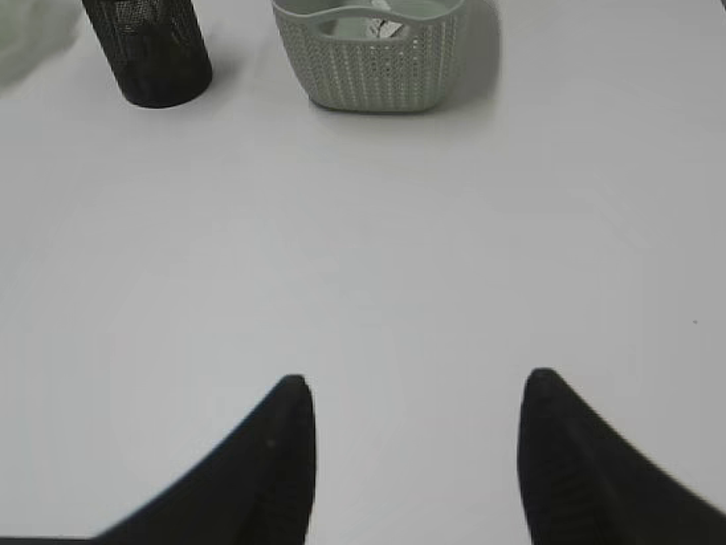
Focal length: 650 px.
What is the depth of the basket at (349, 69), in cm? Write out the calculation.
Physical size ~ 13.4 cm
Edge pixels: (286, 53), (463, 53)
Size in the image = 463 - 286 = 177 px
Distance from the camera = focal length * physical size / size in the image = 650 * 13.4 / 177 = 49.2 cm
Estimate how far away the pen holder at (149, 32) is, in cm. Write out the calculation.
Physical size ~ 7.5 cm
Edge pixels: (106, 56), (198, 26)
Size in the image = sqrt((198 - 106)**2 + (56 - 26)**2) = 97 px
Distance from the camera = focal length * physical size / size in the image = 650 * 7.5 / 97 = 50.3 cm
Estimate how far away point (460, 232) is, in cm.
44.7
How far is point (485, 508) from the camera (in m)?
0.331
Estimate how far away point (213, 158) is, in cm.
50.0
